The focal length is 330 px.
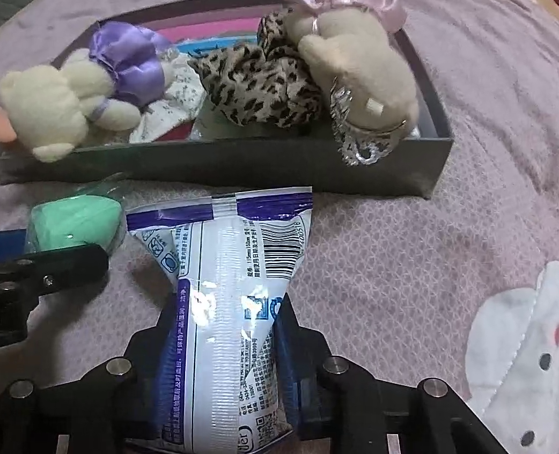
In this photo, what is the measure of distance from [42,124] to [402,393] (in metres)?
0.183

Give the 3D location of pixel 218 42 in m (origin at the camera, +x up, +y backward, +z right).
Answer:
(0.163, -0.255, -0.049)

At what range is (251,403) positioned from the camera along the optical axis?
0.090 m

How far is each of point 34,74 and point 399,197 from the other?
19.9cm

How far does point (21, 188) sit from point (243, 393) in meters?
0.189

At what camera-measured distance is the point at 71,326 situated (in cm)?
13.5

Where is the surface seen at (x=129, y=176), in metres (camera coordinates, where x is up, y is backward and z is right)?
(0.027, -0.160, -0.079)

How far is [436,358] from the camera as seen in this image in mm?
121

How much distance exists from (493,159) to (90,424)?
0.221 m

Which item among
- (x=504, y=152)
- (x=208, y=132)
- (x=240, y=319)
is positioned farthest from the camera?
(x=504, y=152)

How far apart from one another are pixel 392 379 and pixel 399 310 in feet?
0.096

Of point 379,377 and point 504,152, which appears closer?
point 379,377

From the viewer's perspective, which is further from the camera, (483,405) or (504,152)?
(504,152)

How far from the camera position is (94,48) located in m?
0.143

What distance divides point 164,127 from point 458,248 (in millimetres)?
162

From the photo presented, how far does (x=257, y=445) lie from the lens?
86mm

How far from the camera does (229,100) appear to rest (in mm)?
122

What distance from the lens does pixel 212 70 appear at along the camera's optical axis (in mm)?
133

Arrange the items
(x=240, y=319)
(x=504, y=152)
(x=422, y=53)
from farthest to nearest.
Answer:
(x=422, y=53) > (x=504, y=152) > (x=240, y=319)

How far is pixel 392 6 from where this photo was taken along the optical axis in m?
0.132

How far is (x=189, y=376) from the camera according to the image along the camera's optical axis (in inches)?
3.58

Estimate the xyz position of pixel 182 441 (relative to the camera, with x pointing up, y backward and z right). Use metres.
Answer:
(-0.065, -0.082, -0.027)
